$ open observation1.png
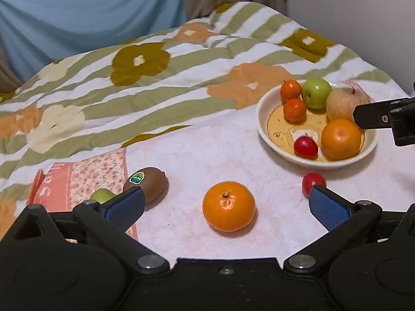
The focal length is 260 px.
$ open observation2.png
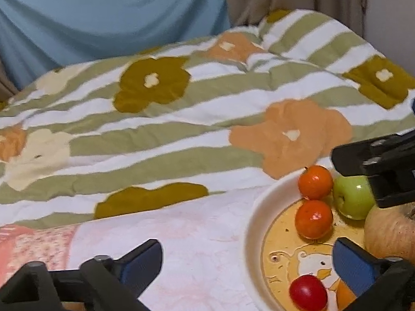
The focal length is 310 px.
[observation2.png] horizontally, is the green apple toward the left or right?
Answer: Right.
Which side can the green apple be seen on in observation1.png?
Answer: Right.
